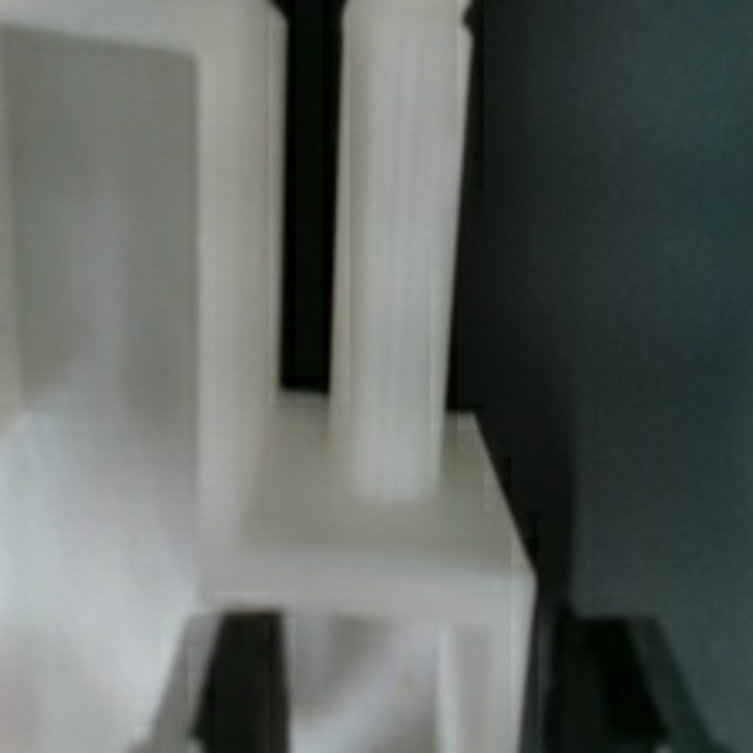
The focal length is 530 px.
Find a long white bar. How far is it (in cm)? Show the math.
Pixel: (405, 65)
Opposite edges: (340, 247), (451, 251)
Size in the image = √((451 − 340)² + (251 − 247)²) = 111 px
Actual size ≈ 1.3 cm
Depth = focal length × actual size ÷ size in the image = 530 × 1.3 ÷ 111 = 6.2 cm
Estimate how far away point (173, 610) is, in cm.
8.6
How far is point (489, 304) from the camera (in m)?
0.082
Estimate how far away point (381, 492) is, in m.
0.064
